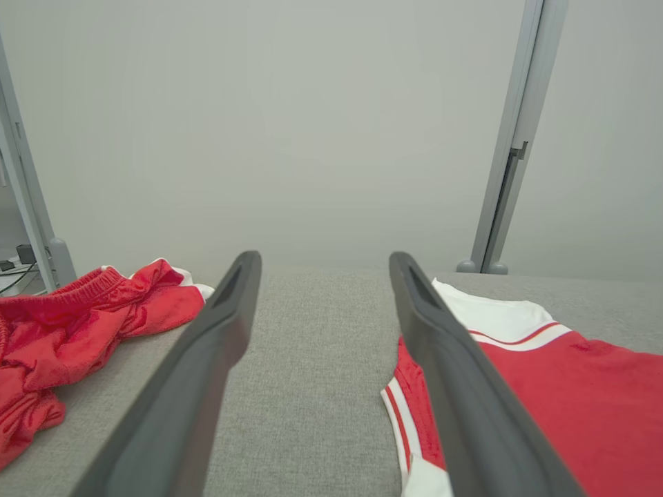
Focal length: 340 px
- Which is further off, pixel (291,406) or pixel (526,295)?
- Pixel (526,295)
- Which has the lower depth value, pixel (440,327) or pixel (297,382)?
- Pixel (440,327)
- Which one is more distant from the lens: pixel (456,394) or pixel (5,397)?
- Pixel (5,397)
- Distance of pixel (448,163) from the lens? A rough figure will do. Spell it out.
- Six hundred fifty-nine millimetres
